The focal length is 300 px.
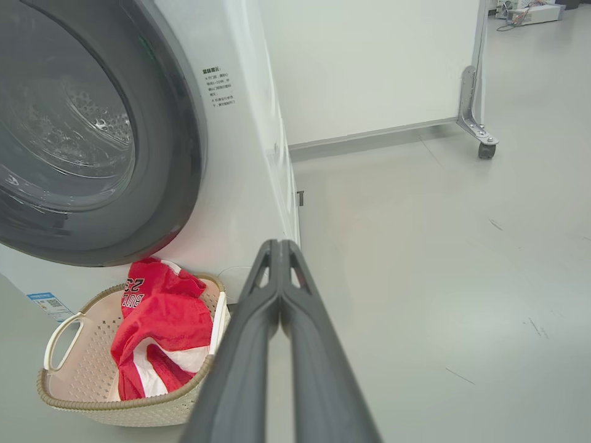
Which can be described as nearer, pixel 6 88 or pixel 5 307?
pixel 6 88

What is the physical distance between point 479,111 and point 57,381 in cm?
122.8

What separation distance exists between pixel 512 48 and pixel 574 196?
141.4 centimetres

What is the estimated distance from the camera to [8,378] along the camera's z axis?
539mm

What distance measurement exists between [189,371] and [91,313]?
0.686 ft

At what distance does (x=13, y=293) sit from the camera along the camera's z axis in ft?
2.417

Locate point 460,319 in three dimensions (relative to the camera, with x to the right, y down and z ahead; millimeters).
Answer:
(270, 162, 528)

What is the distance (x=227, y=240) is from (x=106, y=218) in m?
0.175

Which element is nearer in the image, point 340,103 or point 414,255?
point 414,255

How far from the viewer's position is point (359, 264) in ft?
2.138

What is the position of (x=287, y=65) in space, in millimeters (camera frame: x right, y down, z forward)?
(-26, -440, 855)

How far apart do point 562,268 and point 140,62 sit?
0.732 m

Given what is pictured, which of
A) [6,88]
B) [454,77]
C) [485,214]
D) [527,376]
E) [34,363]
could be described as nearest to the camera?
[6,88]

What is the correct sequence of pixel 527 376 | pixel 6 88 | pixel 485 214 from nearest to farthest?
pixel 6 88
pixel 527 376
pixel 485 214

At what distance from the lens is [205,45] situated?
306 millimetres

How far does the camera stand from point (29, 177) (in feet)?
1.308

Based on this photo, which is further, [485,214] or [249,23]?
[485,214]

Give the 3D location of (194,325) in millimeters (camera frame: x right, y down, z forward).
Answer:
(-155, 159, 451)

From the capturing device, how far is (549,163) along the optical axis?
0.822 meters

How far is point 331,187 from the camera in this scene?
0.900 metres

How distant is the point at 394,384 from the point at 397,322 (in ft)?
0.348

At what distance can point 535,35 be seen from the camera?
5.983 ft

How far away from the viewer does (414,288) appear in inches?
23.10
